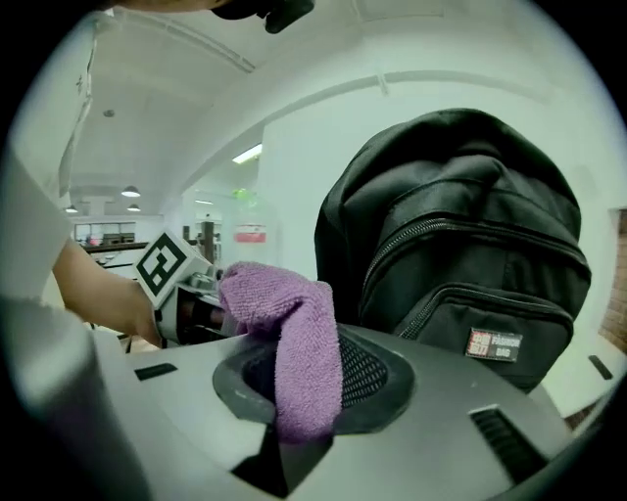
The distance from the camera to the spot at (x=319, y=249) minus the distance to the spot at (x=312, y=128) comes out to -65.9 cm.
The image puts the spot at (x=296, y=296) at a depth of 6.9 cm.
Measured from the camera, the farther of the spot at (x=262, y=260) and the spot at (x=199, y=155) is the spot at (x=199, y=155).
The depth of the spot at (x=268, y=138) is 105.4 cm.
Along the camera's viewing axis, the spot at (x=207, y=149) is 158.5 cm out.
